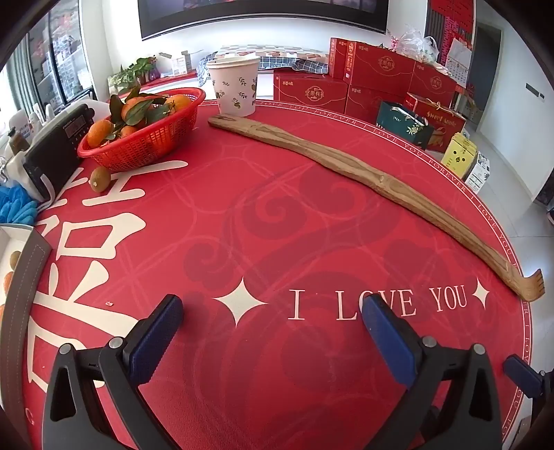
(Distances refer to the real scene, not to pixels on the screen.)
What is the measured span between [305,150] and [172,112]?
13.9cm

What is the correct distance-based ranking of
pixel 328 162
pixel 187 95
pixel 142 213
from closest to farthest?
pixel 142 213 < pixel 328 162 < pixel 187 95

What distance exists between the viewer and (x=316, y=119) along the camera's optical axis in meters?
0.252

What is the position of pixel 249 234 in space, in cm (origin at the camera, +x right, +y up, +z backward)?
(-1.4, 0.2, -14.1)

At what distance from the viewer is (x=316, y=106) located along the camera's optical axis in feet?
3.449

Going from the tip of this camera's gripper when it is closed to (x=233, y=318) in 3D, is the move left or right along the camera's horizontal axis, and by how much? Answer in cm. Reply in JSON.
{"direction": "left", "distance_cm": 2.0}

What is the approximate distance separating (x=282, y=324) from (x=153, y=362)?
0.222 ft

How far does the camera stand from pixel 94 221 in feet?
0.495

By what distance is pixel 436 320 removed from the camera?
0.100 m

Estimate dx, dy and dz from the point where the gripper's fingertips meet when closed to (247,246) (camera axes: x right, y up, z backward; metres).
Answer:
(-0.015, 0.029, -0.005)

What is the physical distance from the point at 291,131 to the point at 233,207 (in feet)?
0.449

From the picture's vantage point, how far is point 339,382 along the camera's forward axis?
0.086 m

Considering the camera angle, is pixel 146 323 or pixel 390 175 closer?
pixel 146 323

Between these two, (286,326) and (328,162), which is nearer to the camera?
(286,326)

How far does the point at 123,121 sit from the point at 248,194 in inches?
6.62

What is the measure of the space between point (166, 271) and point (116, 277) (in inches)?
1.68

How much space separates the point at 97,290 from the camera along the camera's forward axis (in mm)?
113

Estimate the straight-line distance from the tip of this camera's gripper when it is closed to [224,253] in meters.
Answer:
0.038

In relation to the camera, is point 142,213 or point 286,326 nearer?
point 286,326

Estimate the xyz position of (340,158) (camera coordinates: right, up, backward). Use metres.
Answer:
(0.063, 0.072, -0.180)

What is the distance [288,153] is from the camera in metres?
0.197

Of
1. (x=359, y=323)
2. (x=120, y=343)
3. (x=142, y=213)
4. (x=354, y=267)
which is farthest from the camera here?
(x=142, y=213)

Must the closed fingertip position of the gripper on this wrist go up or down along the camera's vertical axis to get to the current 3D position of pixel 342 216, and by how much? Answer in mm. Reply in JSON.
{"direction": "up", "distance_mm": 50}

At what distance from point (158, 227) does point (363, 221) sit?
0.503 feet

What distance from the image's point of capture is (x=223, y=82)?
0.207 metres

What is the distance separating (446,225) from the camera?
5.38 inches

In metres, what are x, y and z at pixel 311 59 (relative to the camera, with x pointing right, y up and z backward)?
(0.256, 1.126, -0.989)
